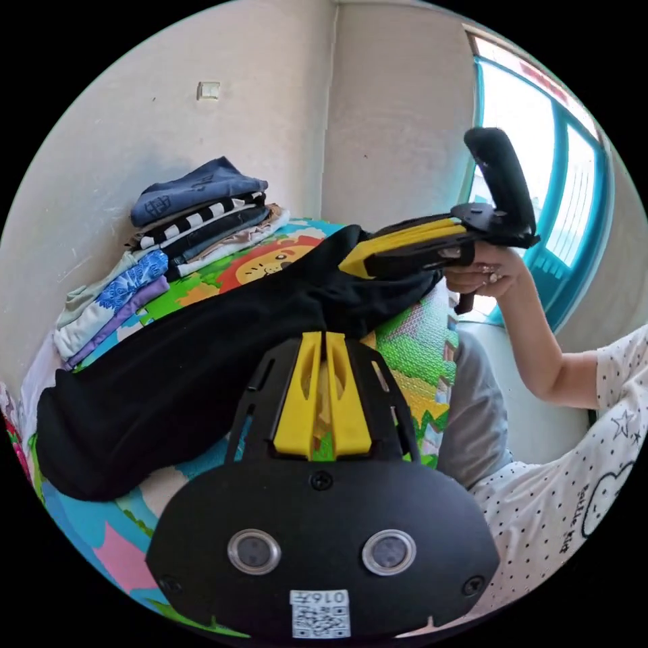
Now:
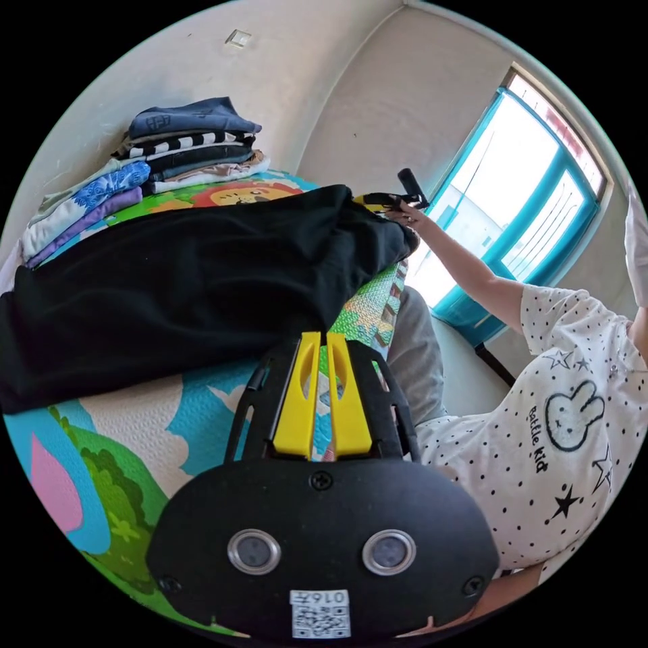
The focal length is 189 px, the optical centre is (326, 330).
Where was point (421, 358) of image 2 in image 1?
[482, 414]
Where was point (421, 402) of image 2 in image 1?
[482, 458]
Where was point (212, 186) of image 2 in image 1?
[237, 257]
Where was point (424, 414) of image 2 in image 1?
[485, 469]
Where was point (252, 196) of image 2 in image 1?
[277, 262]
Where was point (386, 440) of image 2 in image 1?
on the gripper
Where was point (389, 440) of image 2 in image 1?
on the gripper
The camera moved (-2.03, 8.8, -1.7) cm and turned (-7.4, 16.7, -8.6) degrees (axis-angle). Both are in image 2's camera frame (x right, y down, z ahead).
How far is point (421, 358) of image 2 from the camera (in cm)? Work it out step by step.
Match in image 1: (482, 414)
Lens distortion: too large to triangulate
Depth by eye ≈ 34.0 cm
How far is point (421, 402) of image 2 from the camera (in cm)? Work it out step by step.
Match in image 1: (482, 458)
Lens distortion: too large to triangulate
Depth by eye ≈ 33.1 cm
